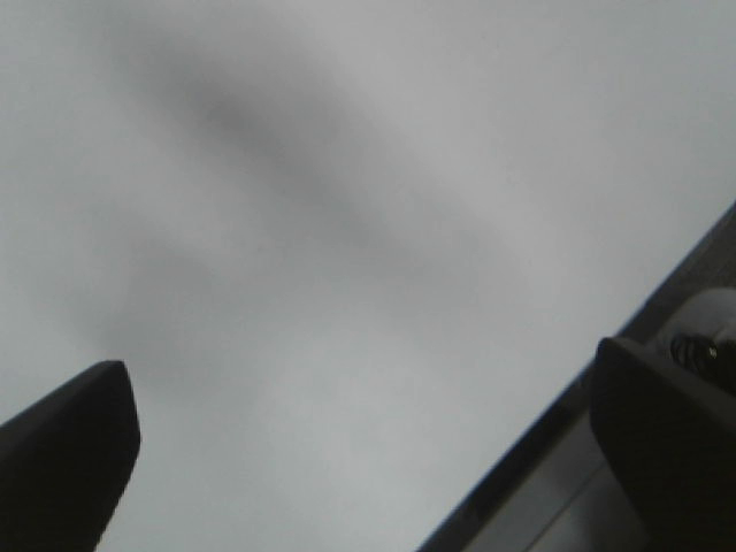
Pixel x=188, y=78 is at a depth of 8.7 inches.
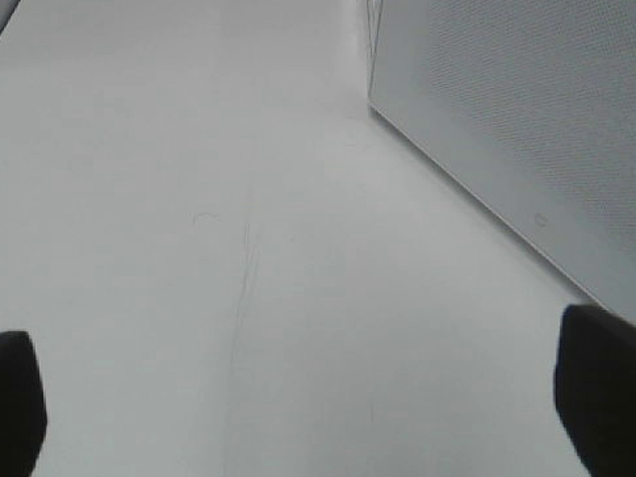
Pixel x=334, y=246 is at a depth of 18.2 inches.
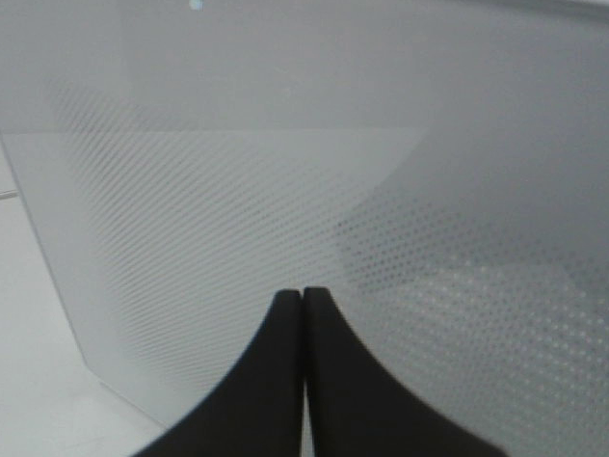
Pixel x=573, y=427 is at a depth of 4.7 inches.
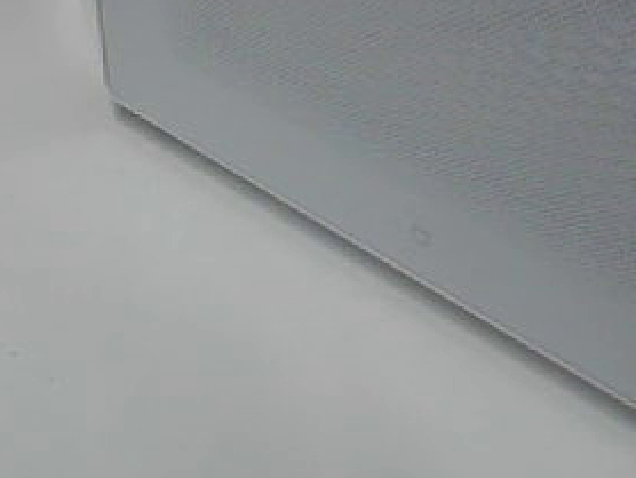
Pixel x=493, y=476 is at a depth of 16.4 inches.
